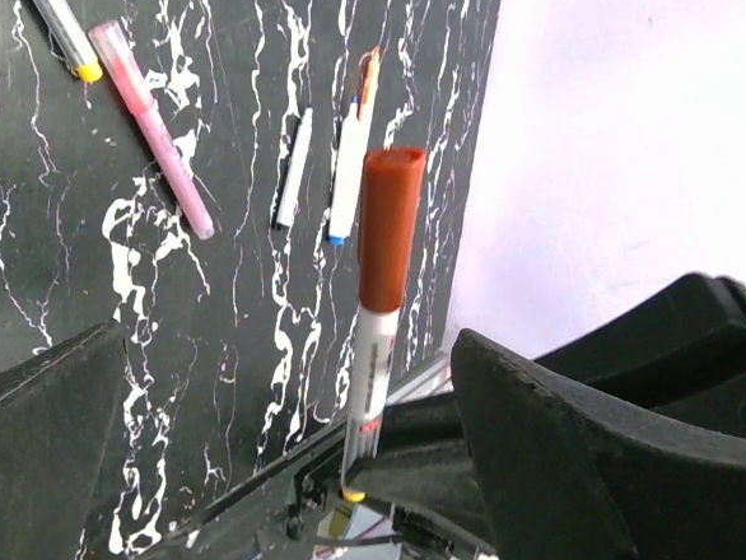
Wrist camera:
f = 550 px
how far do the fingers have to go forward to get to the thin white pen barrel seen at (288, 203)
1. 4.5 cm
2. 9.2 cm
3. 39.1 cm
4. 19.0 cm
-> 4
